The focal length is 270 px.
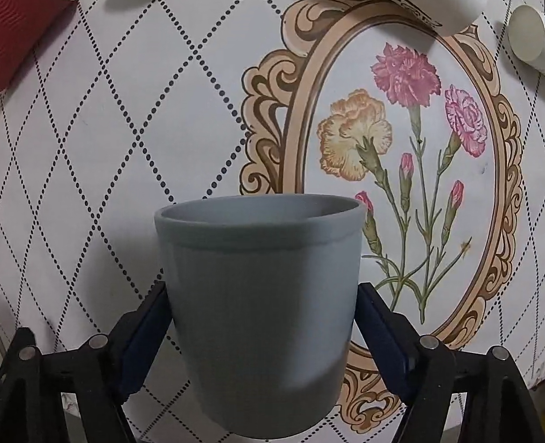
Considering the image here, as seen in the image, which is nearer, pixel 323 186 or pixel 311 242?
pixel 311 242

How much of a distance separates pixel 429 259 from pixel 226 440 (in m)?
0.225

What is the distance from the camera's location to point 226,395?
87 mm

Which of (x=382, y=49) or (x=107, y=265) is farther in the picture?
(x=107, y=265)

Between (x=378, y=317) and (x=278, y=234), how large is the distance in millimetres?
47

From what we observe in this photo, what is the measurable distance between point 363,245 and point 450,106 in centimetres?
11.1

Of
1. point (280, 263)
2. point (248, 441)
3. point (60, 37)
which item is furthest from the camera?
point (248, 441)

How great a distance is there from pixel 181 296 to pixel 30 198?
7.12 inches

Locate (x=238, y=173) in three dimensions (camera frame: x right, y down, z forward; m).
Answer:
(-0.019, -0.027, 0.151)

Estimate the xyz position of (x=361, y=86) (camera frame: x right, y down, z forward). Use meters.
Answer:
(0.053, -0.079, 0.142)

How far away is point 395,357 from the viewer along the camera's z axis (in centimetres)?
6.8

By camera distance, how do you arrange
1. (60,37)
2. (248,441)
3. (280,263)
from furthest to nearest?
1. (248,441)
2. (60,37)
3. (280,263)

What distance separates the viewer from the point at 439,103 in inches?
5.58

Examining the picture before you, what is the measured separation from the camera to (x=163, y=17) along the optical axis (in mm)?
134

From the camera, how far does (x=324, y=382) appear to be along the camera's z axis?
0.301ft

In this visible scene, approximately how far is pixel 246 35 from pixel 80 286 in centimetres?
20.7

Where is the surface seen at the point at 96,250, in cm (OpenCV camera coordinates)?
(-12.0, 2.1, 15.9)

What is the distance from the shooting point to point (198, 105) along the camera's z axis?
5.69 inches

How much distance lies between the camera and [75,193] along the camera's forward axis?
15.3 centimetres

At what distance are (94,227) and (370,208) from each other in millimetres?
179

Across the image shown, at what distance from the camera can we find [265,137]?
0.147 meters

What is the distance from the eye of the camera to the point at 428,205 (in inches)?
6.00

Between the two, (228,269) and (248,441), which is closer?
(228,269)
